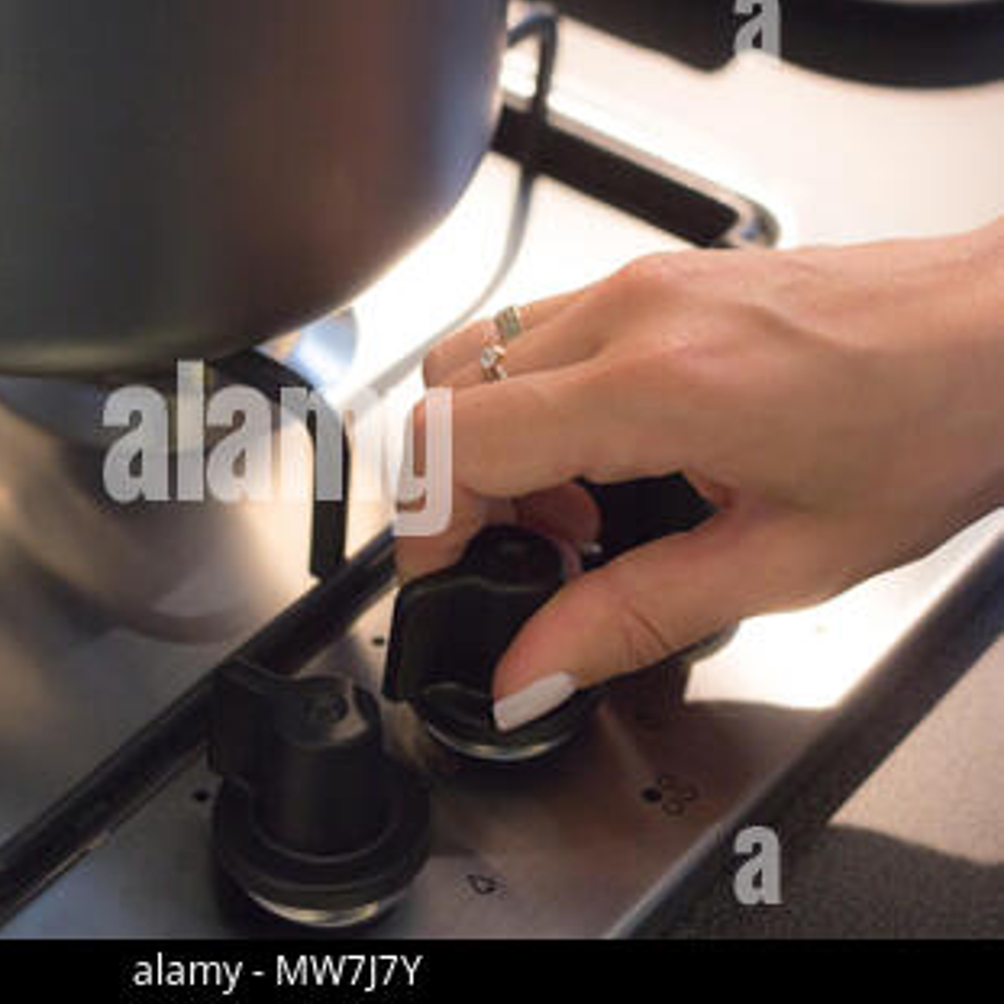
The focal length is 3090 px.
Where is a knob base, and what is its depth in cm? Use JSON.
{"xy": [324, 873], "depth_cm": 61.4}
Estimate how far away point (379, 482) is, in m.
0.727
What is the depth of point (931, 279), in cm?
66.7
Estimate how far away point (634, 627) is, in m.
0.641
